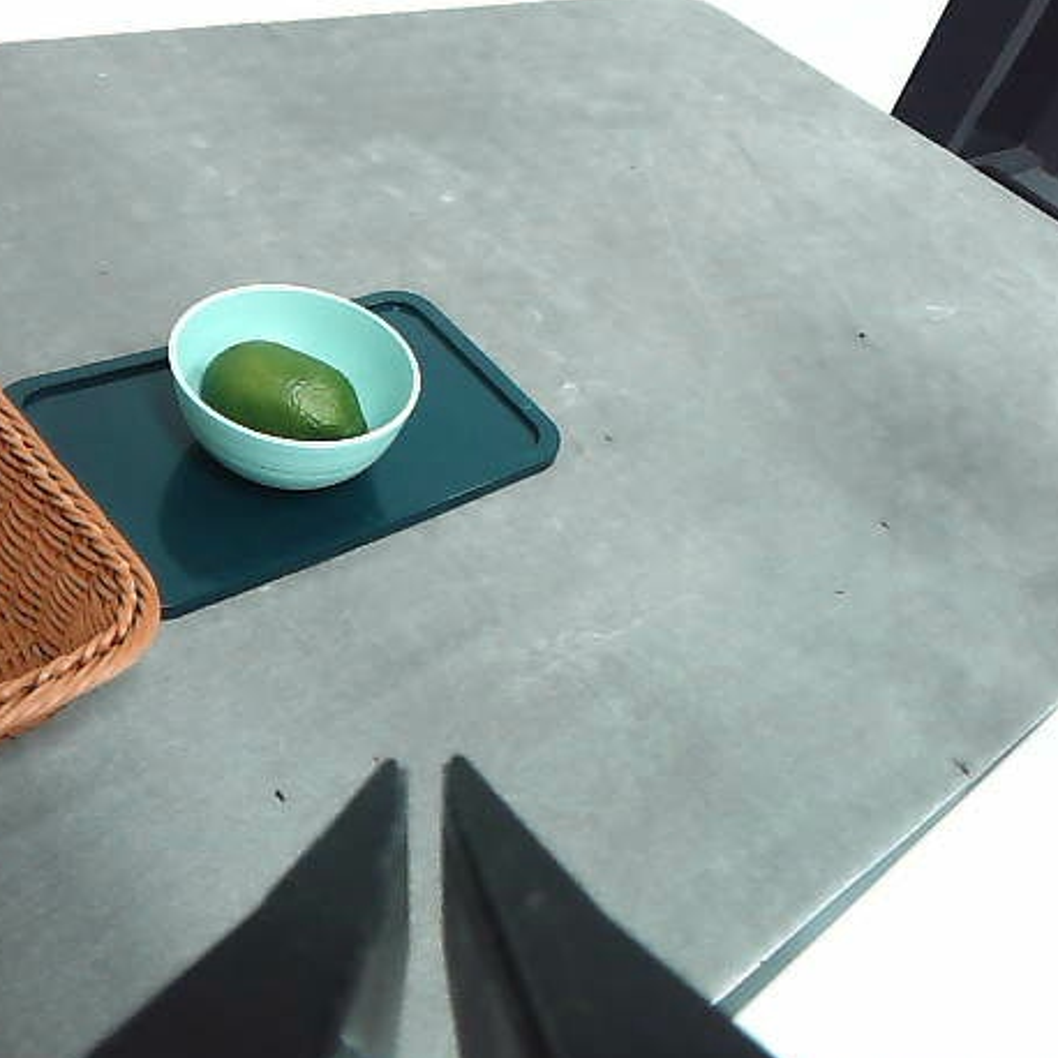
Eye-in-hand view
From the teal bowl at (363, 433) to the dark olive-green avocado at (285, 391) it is 2 inches.
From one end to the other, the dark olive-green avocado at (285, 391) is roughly 3 inches.
